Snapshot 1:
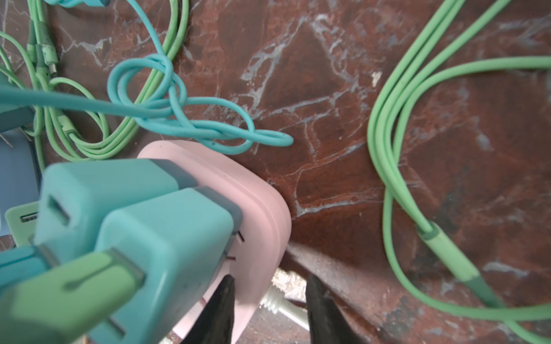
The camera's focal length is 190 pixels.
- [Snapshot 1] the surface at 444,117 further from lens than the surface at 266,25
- No.
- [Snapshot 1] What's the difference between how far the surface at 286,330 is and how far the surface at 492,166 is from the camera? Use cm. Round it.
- Along the optical axis, the surface at 286,330 is offset behind the surface at 492,166 by 4 centimetres.
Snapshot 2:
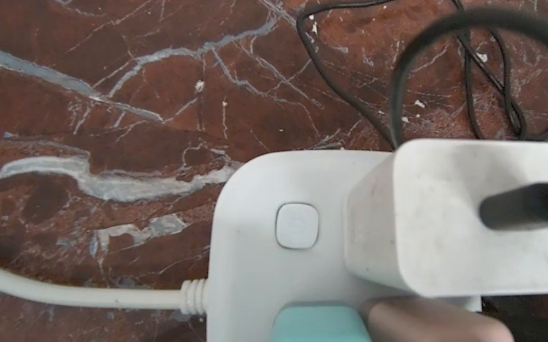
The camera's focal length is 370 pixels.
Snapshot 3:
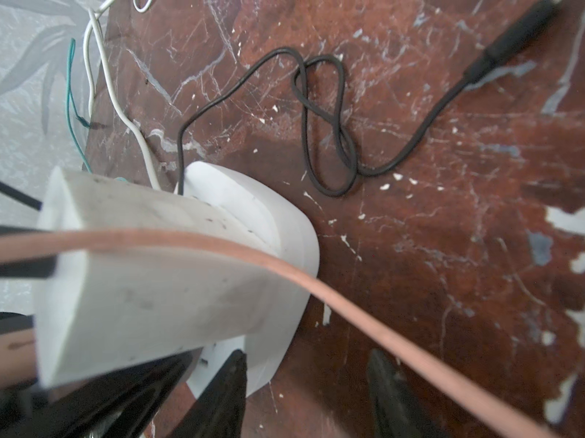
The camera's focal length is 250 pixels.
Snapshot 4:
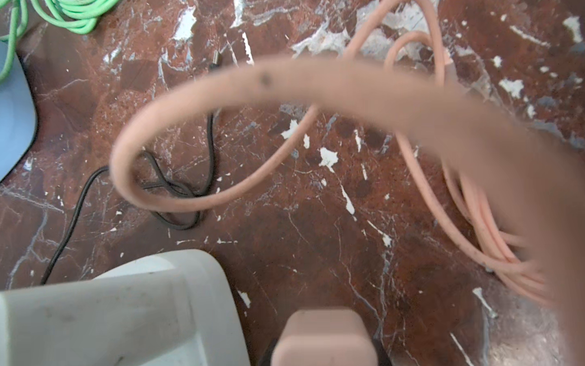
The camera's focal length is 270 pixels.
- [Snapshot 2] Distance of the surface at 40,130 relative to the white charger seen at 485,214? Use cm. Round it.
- Measured point to point, the white charger seen at 485,214 and the surface at 40,130 are 17 centimetres apart.
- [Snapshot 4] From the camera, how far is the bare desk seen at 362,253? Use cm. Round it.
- The range from the camera to the bare desk seen at 362,253 is 12 centimetres.
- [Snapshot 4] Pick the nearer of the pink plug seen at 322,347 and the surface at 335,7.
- Of the pink plug seen at 322,347 and the surface at 335,7, the one in front from the camera's view is the pink plug seen at 322,347.
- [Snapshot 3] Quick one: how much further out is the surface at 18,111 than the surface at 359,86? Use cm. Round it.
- From the viewpoint, the surface at 18,111 is farther than the surface at 359,86 by approximately 33 centimetres.
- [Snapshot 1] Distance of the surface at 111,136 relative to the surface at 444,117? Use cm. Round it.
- The straight-line distance between the surface at 444,117 and the surface at 111,136 is 20 centimetres.
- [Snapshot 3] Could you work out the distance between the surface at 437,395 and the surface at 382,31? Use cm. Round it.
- A straight line from the surface at 437,395 to the surface at 382,31 would be 13 centimetres long.
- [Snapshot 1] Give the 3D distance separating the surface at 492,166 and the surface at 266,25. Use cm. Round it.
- A string stretched from the surface at 492,166 to the surface at 266,25 would measure 13 centimetres.
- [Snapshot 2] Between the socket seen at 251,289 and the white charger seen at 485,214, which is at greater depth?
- Between the socket seen at 251,289 and the white charger seen at 485,214, the object deeper in the scene is the socket.
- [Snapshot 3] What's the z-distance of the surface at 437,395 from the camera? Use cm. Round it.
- The range from the camera to the surface at 437,395 is 8 centimetres.
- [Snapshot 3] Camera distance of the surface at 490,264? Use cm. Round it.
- The distance between the lens and the surface at 490,264 is 8 centimetres.
